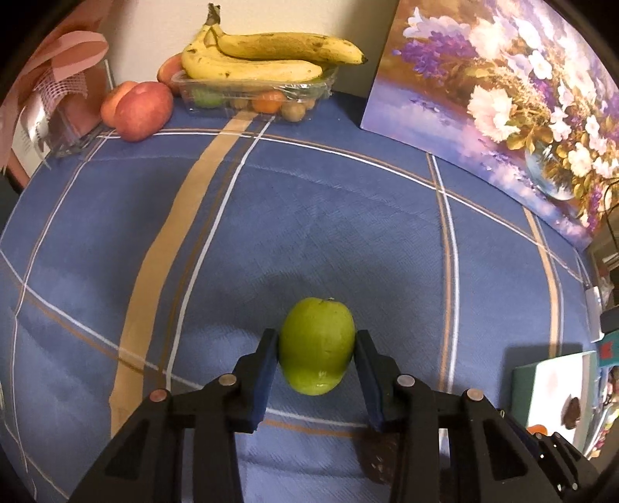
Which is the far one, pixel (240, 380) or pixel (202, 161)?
In terms of distance to the camera, between pixel (240, 380) and pixel (202, 161) the larger belongs to pixel (202, 161).
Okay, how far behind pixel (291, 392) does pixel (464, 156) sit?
Measured from the camera, pixel (464, 156) sits behind pixel (291, 392) by 101 mm.
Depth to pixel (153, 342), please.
The estimated depth of pixel (153, 342) from the camera is 128 mm.
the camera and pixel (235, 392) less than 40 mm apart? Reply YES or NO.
NO.
